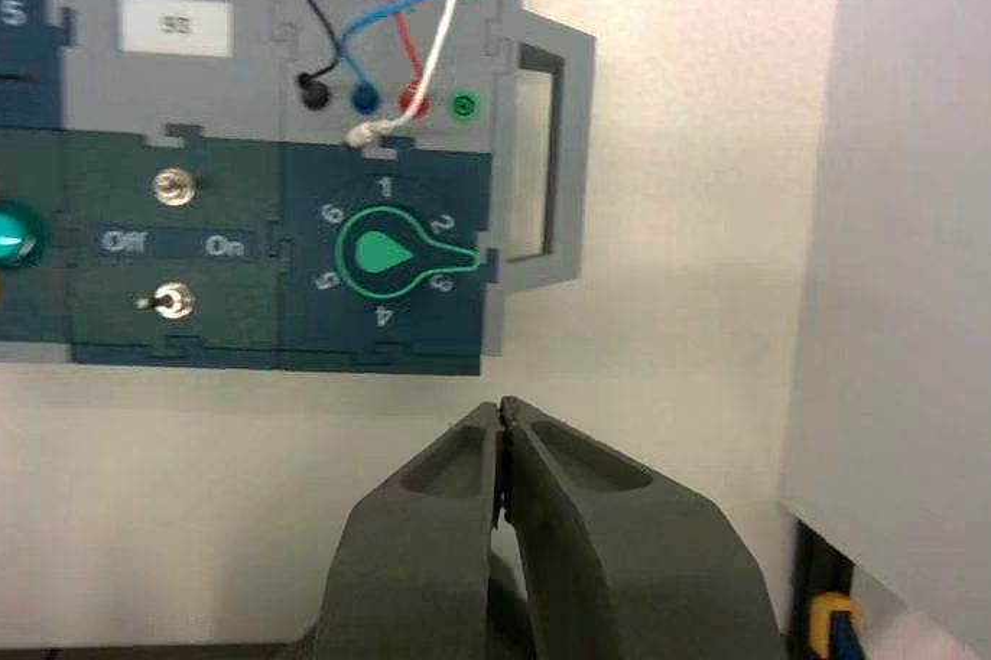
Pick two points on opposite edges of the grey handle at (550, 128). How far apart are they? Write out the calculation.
Physical size ~ 12.5 cm
Edge pixels: (541, 284), (557, 23)
Apparent size = sqrt((557 - 541)**2 + (284 - 23)**2) = 261 px
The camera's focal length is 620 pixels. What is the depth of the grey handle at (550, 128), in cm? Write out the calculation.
Distance = focal length * physical size / apparent size = 620 * 12.5 / 261 = 29.7 cm
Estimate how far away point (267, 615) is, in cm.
31.5
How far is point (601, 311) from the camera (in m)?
0.399
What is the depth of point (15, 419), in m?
0.380
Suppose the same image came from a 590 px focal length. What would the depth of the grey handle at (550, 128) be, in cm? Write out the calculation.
Distance = focal length * physical size / apparent size = 590 * 12.5 / 261 = 28.3 cm
